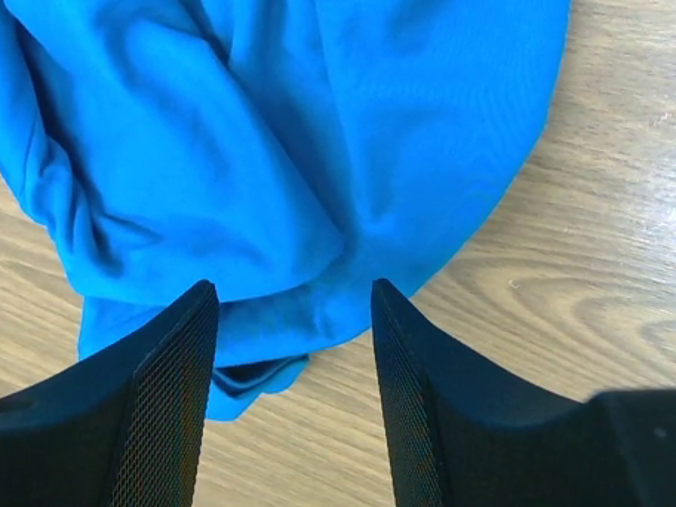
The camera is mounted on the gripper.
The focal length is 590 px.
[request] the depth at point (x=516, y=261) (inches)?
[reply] 7.3 in.
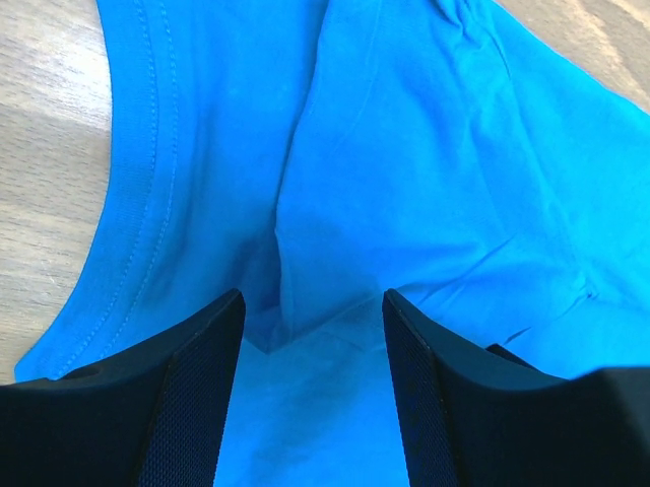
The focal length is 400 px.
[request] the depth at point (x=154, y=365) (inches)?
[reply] 3.1 in.
